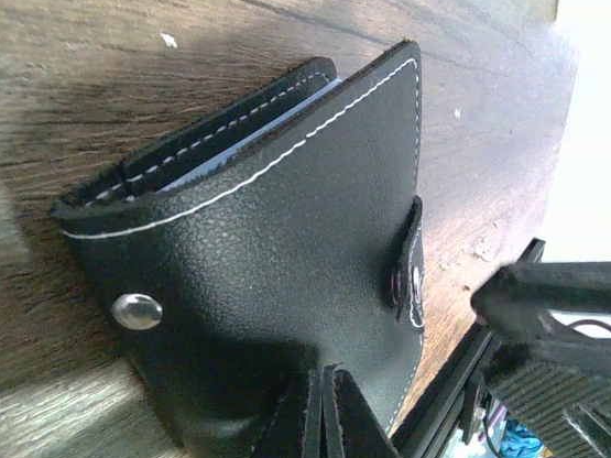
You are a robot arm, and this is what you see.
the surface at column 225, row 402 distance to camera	74 mm
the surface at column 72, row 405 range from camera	67 mm
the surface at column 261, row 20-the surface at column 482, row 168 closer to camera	the surface at column 261, row 20
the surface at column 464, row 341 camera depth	319 mm
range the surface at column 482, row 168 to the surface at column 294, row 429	223 mm
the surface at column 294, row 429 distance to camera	65 mm
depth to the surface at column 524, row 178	384 mm
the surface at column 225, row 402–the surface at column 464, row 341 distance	284 mm
